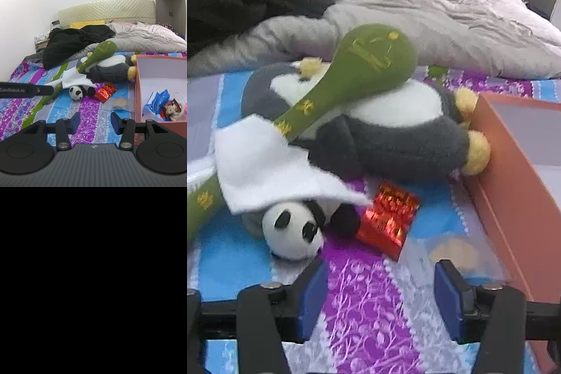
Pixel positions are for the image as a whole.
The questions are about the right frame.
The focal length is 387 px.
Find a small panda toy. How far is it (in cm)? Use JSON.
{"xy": [295, 226], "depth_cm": 35.3}
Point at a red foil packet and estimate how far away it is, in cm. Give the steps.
Pixel: (391, 216)
Edge pixels: (364, 211), (409, 228)
Size in the image = sqrt((409 - 364)^2 + (228 - 211)^2) = 48 px
True size ≈ 5.6 cm
Depth = focal length * true size / size in the image = 387 * 5.6 / 48 = 45.1 cm
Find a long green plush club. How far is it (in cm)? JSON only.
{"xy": [311, 113], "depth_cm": 41.9}
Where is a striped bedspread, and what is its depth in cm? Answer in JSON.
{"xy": [372, 319], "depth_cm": 34.5}
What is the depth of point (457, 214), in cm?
48.3
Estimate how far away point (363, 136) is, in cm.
45.3
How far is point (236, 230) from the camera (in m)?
0.392
